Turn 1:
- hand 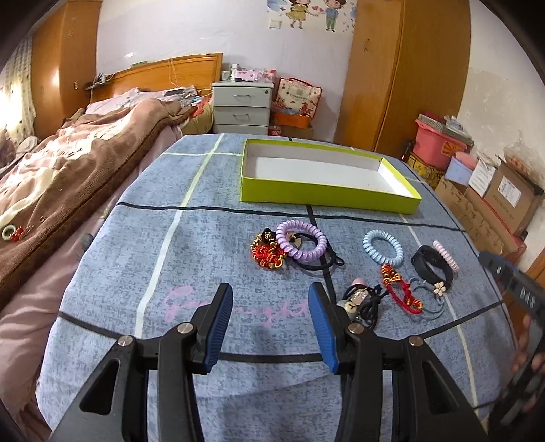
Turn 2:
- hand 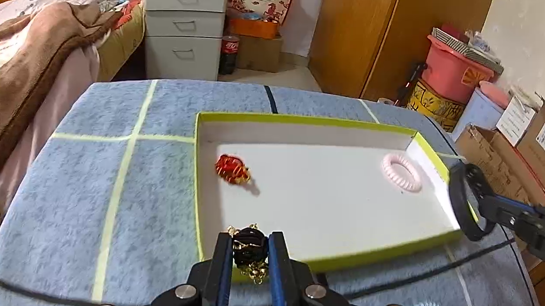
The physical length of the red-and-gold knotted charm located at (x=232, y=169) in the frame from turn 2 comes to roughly 1.3 in.
